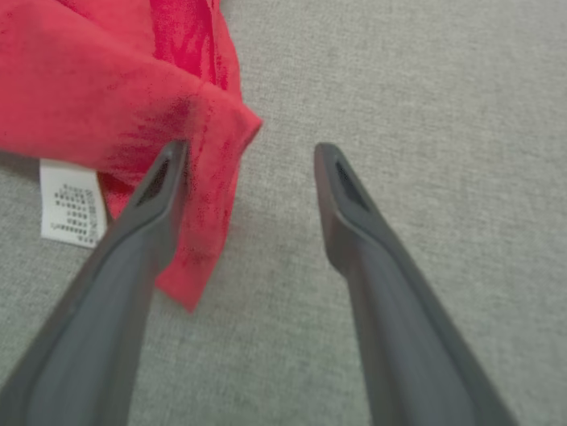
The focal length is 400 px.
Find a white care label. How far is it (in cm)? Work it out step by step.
Pixel: (69, 185)
Edge pixels: (73, 164), (73, 244)
Size in pixels = 244 − 164 = 80 px
True size ≈ 2.9 cm
Depth = focal length × true size ÷ size in pixels = 400 × 2.9 ÷ 80 = 14.5 cm
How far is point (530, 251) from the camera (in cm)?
13.6
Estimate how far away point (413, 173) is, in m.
0.152
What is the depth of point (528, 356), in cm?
11.5
